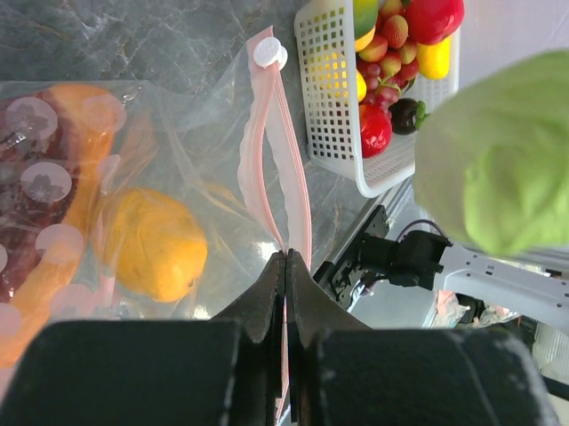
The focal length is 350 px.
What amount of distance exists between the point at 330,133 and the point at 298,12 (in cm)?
15.0

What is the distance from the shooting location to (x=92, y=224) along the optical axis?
265 mm

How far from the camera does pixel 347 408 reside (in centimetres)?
2.9

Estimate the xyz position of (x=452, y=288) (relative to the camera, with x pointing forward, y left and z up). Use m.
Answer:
(0.515, -0.242, -0.111)

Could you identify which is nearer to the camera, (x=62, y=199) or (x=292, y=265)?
(x=292, y=265)

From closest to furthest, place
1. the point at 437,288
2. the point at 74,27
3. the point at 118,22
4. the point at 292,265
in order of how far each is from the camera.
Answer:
1. the point at 292,265
2. the point at 74,27
3. the point at 118,22
4. the point at 437,288

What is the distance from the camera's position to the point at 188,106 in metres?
0.337

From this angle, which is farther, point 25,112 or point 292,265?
point 25,112

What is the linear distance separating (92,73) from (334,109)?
24.7 cm

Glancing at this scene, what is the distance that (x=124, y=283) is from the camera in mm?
257

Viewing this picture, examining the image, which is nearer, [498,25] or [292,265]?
[292,265]

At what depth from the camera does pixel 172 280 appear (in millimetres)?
241

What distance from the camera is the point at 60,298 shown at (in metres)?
0.250

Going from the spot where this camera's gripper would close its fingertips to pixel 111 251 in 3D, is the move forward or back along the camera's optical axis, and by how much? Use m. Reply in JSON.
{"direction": "forward", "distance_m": 0.107}

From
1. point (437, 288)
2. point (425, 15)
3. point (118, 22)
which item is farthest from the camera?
point (437, 288)

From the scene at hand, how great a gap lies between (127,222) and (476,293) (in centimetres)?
47.0

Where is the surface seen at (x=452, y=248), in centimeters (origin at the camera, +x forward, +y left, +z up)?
(52.8, -24.8, -5.1)

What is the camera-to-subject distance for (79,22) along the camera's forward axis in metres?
0.262

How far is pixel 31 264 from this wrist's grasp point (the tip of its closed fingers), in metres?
0.195

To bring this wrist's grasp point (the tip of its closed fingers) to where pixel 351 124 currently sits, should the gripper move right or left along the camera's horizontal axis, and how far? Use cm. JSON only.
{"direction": "right", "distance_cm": 6.9}

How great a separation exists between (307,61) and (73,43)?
0.847 feet

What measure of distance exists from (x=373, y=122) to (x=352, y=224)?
0.648ft

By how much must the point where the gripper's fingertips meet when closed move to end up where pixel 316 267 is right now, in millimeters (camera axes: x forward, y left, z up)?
(401, -45, -66)

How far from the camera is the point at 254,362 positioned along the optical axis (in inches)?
1.82

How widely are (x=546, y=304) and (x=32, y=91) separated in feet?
1.916

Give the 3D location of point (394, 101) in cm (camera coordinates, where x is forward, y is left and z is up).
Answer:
(50.5, -15.2, 16.4)

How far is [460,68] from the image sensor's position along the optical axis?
0.627 metres
